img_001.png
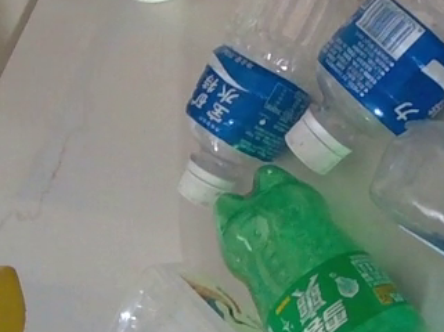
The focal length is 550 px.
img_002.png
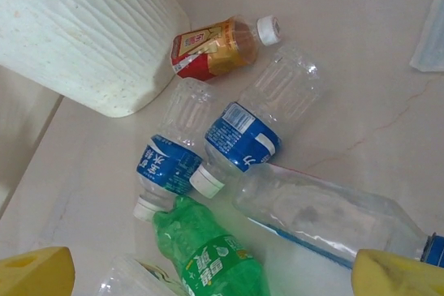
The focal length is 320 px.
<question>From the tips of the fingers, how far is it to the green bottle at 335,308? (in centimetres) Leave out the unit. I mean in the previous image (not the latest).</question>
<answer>14.3</answer>
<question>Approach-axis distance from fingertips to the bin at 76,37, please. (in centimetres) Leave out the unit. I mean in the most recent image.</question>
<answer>31.1</answer>
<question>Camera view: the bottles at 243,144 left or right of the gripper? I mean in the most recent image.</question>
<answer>right</answer>
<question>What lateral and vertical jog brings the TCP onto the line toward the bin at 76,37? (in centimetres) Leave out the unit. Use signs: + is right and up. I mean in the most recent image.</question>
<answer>(-15.5, +2.5)</answer>
